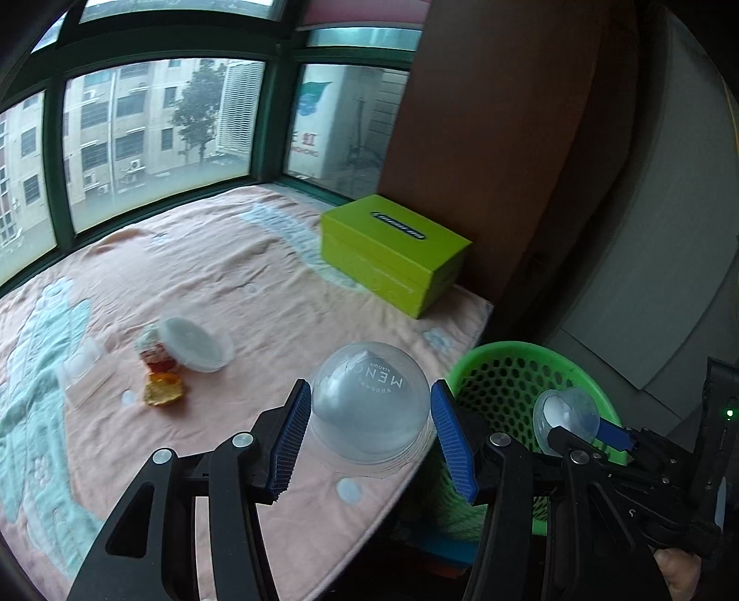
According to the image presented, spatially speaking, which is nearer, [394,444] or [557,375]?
[394,444]

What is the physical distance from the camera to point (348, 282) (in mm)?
452

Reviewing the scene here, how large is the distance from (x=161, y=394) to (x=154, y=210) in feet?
1.813

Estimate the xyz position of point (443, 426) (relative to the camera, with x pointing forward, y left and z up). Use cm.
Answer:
(10.1, -2.9, -4.3)

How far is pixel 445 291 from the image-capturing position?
0.468 m

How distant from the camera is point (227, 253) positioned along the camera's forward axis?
17.59 inches

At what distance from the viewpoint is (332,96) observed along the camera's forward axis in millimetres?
782

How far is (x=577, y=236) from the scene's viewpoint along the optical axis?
0.588 m

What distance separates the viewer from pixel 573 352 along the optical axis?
25.13 inches

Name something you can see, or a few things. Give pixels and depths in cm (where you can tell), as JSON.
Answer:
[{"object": "round white lid", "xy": [196, 345], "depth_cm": 26.4}, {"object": "clear plastic cup", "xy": [370, 407]}, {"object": "clear square tub", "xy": [83, 375]}, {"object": "bright green box", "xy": [393, 254], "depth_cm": 37.8}, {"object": "pink blanket", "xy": [259, 296], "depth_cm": 38.2}]

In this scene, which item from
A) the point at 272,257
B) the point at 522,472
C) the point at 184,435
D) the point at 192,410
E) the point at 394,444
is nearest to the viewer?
the point at 522,472

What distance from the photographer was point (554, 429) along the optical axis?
17.0cm

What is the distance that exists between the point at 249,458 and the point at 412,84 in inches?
21.44

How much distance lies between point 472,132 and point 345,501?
0.517 metres

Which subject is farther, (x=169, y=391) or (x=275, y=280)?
(x=275, y=280)

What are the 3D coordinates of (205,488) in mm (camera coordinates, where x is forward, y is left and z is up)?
(62, 48, -51)

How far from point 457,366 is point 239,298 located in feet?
0.988

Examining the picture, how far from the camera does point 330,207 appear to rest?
0.689 metres
